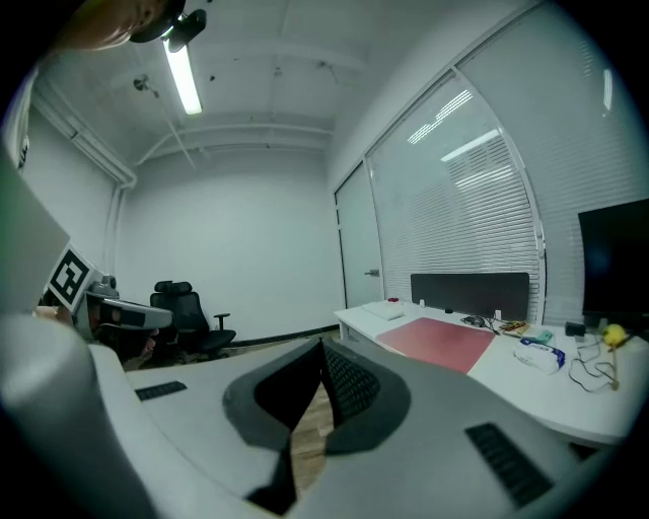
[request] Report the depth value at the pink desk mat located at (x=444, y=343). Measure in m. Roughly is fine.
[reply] 0.49 meters.
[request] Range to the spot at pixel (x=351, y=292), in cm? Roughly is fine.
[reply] 212 centimeters.
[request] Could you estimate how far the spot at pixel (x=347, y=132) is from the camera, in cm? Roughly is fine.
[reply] 173 centimeters.
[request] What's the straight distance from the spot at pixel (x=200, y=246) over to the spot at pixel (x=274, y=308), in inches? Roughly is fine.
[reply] 55 inches.
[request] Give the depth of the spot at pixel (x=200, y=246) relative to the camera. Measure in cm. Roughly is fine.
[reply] 182 centimeters.
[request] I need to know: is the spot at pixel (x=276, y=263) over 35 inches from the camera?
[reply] Yes.
